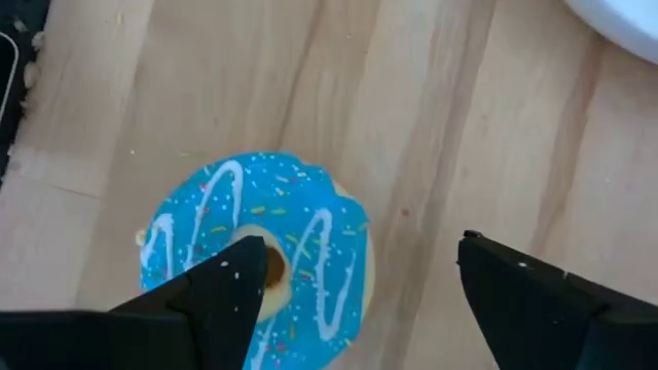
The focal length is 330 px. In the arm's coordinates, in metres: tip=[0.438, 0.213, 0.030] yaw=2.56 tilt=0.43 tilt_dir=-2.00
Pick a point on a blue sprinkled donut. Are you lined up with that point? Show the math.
Blue sprinkled donut: pixel (304, 224)
Spot straight below the gripper: (362, 243)
Error right in the picture ≈ -0.019 m
Error up in the picture ≈ 0.005 m
Picture right, in the arm's axes = (cos(yaw), sin(yaw)) = (cos(2.56), sin(2.56)) = (-0.836, 0.549)
Picture up, in the arm's axes = (-sin(yaw), cos(yaw)) = (-0.549, -0.836)
Move = error right × picture right + error up × picture up = -0.019 × (-0.836, 0.549) + 0.005 × (-0.549, -0.836) = (0.013, -0.015) m
Goal = tip + move = (0.438, 0.213) + (0.013, -0.015) = (0.451, 0.198) m
Distance to move = √(0.013² + (-0.015)²) = 0.01985 m
Lined up (within 0.02 m)? 0.01985 < 0.02, so yes
